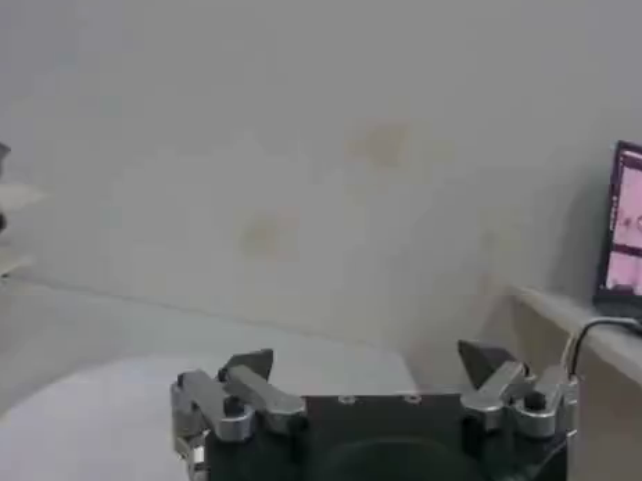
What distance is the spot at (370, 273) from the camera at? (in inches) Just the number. 28.0
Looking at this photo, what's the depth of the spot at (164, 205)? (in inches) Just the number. 26.9
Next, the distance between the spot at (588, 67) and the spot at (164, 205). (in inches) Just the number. 26.2
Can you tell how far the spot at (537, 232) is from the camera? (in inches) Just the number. 27.7
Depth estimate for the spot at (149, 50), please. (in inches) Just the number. 25.1
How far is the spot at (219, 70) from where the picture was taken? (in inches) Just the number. 25.3
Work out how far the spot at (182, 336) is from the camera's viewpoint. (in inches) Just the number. 24.7
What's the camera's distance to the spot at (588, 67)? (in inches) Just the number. 25.7
